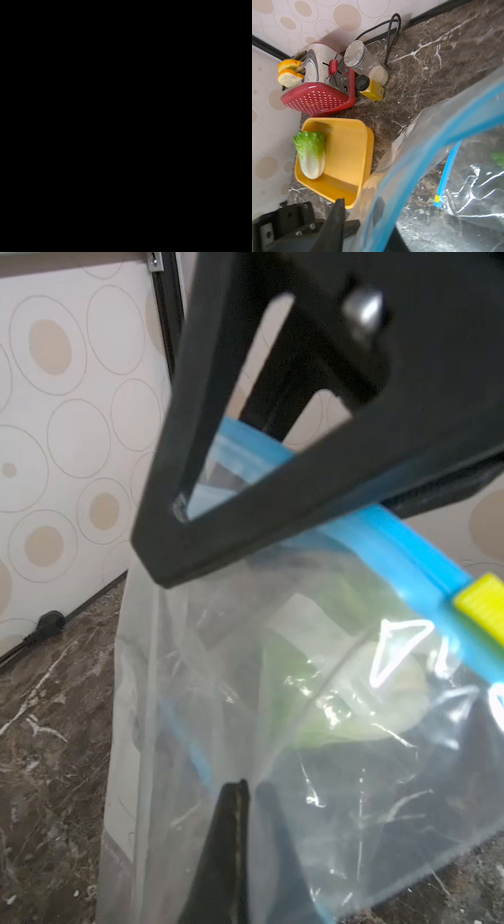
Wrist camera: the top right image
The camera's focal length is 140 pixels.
**up or down in the cam view to aim at the zipper bag at (495, 207)**
down

**which way to nudge the arm for the zipper bag at (495, 207), left or right**
right

**What's the forward offset of the zipper bag at (495, 207) from the fingertips along the tool axis in cm?**
9.9

